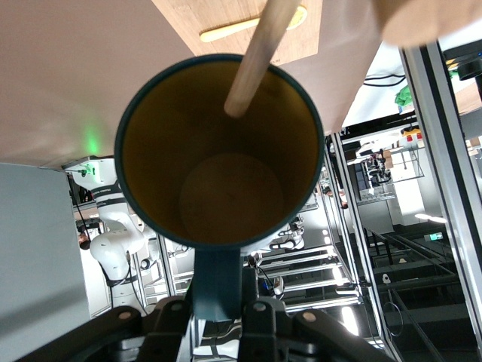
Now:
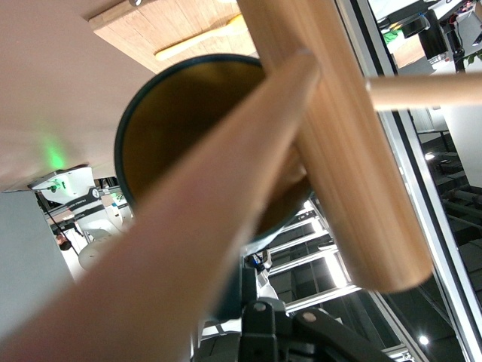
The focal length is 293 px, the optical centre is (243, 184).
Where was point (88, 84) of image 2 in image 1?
[132, 58]
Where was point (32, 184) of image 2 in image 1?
[66, 165]
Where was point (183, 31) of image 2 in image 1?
[231, 12]
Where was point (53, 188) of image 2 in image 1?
[84, 172]
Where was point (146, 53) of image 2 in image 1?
[192, 31]
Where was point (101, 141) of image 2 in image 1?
hidden
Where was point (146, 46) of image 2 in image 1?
[193, 22]
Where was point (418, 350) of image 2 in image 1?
out of view
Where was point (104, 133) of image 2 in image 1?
hidden
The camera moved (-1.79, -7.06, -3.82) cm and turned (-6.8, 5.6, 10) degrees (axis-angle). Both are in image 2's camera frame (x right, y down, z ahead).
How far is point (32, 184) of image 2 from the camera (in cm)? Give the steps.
Match in image 1: (66, 165)
Lens distortion: small
Without the rotation = (66, 165) rotated by (6.8, -5.6, -10) degrees = (19, 164)
Shift in y = 164 - 184 = -20 px
Pixels from centre = 164 - 184 = -20 px
Depth = (focal length * move down - pixels from centre * move ahead) / shift = (293 * (-7.06) - (-20) * (-3.82)) / (-20) = (-2068.58 - 76.4) / (-20) = -2144.98 / (-20) = 107.2 cm
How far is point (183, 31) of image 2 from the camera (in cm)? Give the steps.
Match in image 1: (231, 12)
Lens distortion: small
Without the rotation = (231, 12) rotated by (6.8, -5.6, -10) degrees = (164, -33)
Shift in y = -33 - 31 = -64 px
Pixels from centre = -33 - 184 = -217 px
Depth = (focal length * move down - pixels from centre * move ahead) / shift = (293 * (-7.06) - (-217) * (-3.82)) / (-64) = (-2068.58 - 828.94) / (-64) = -2897.52 / (-64) = 45.3 cm
